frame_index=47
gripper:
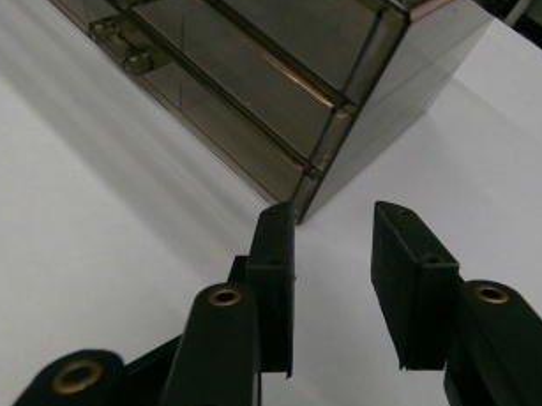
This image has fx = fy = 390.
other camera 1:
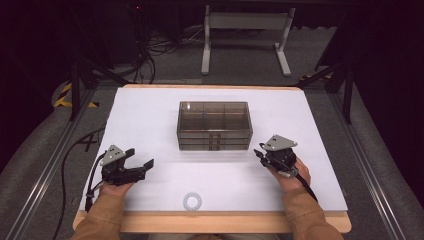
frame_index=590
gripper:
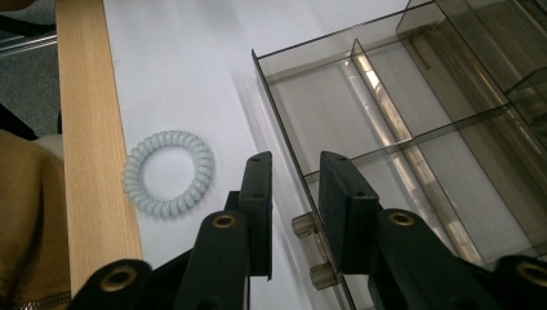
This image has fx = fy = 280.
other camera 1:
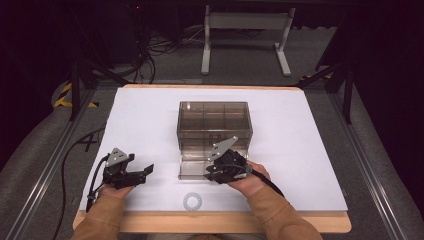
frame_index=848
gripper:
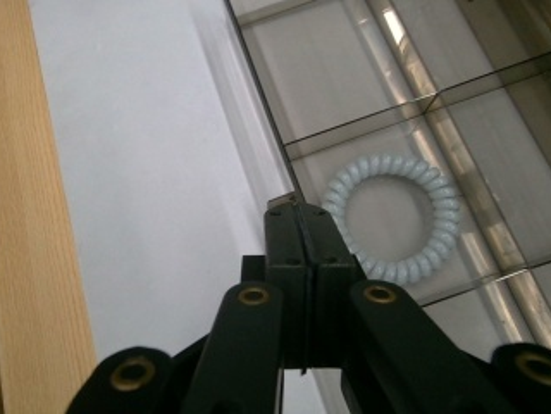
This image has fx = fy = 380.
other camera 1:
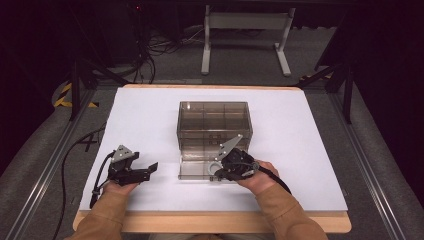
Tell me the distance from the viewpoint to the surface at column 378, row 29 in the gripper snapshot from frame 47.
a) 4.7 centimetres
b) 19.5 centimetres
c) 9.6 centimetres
c) 9.6 centimetres
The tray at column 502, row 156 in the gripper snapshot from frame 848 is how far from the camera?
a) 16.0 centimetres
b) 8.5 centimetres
a) 16.0 centimetres
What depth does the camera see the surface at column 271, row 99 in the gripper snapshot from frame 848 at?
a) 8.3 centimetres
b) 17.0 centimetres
b) 17.0 centimetres
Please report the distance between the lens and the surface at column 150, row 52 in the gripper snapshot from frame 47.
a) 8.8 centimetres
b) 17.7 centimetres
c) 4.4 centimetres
b) 17.7 centimetres
